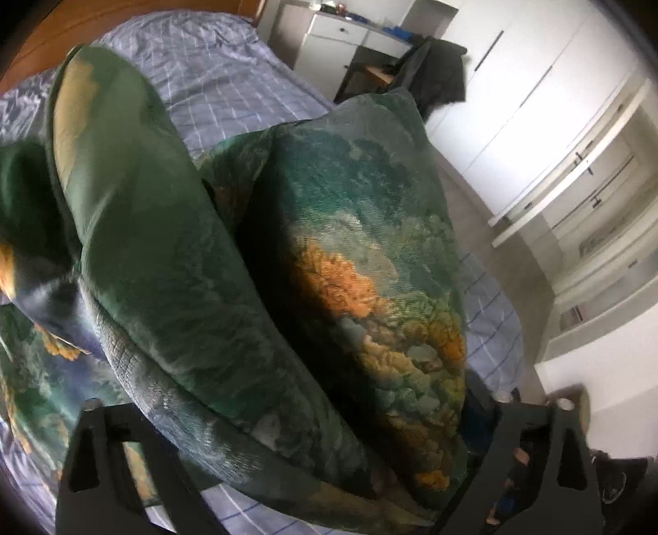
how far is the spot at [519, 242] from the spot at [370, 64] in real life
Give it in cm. The distance is about 190.7 centimetres.
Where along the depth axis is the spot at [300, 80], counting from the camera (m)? I'd say 0.679 metres.
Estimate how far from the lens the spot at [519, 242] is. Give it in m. It's about 1.714 metres away.
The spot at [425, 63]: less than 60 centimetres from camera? no
